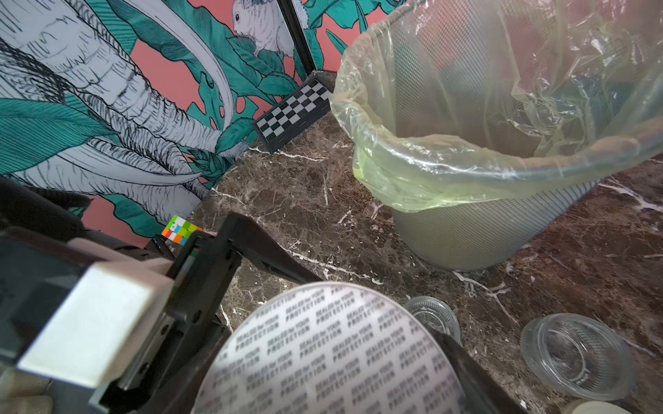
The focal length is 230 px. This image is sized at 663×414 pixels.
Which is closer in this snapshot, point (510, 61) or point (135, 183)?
point (510, 61)

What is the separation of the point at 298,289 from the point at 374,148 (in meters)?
0.140

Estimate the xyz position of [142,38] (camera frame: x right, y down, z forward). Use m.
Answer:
(-0.401, -0.353, 0.501)

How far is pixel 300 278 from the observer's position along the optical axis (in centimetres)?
16.3

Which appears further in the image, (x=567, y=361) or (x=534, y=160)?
(x=567, y=361)

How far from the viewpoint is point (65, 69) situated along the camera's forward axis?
440mm

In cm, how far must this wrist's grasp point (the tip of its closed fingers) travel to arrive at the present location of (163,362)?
11.6

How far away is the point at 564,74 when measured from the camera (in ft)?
0.856

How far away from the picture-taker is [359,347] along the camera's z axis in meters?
0.075

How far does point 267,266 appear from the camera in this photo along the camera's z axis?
7.32 inches

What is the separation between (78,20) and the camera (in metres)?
0.429

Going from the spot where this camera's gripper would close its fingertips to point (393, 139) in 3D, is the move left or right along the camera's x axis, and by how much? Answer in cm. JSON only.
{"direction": "right", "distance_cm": 5.1}

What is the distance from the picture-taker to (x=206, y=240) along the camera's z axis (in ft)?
0.511

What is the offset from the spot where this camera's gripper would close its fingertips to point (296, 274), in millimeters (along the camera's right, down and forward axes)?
(-23, -10, 67)

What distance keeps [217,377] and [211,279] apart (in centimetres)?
8.9

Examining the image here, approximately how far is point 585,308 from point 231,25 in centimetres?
90.1

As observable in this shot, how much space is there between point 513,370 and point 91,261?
443 millimetres

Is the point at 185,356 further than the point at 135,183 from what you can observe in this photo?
No

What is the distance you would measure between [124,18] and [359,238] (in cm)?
63.3

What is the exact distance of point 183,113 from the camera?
613 millimetres

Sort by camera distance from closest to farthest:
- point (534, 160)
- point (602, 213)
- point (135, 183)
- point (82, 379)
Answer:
point (82, 379), point (534, 160), point (602, 213), point (135, 183)

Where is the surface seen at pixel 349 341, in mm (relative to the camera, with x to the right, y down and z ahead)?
(7, 39, 76)

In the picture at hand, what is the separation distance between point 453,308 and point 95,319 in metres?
0.415

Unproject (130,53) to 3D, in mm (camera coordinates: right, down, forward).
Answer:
(-423, -319, 496)

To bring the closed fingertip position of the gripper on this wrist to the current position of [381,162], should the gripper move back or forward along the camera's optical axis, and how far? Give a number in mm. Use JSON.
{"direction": "forward", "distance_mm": 101}

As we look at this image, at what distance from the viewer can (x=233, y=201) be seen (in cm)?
63.9

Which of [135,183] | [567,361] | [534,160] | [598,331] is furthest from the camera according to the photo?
[135,183]
